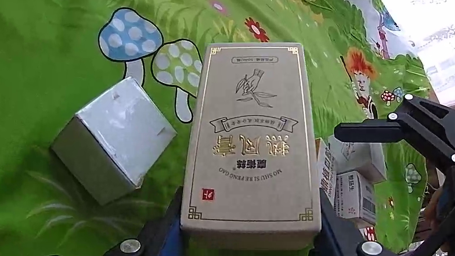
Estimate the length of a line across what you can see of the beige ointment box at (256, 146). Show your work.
Real span ≈ 5.0 cm
Opposite edges: (189, 146), (315, 146)
Span in the image = 315 - 189 = 126 px
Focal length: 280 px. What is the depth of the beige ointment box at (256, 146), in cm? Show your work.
Distance = focal length · real span / span in the image = 280 · 5.0 / 126 = 11.1 cm
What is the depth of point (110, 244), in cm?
11.7
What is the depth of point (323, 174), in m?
0.19
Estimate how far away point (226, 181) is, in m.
0.10
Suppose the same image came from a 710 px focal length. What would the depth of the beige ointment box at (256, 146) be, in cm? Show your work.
Distance = focal length · real span / span in the image = 710 · 5.0 / 126 = 28.2 cm
